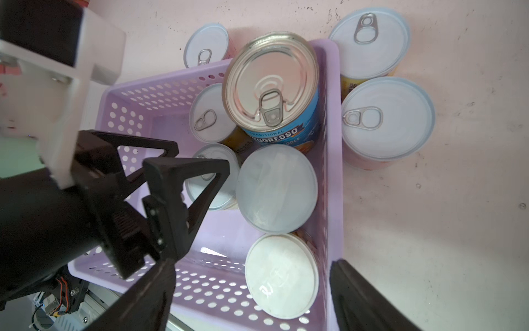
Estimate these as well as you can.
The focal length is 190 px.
Robot hand: nearer to the small can seen at x=272, y=72 or to the larger can seen at x=370, y=36? the small can
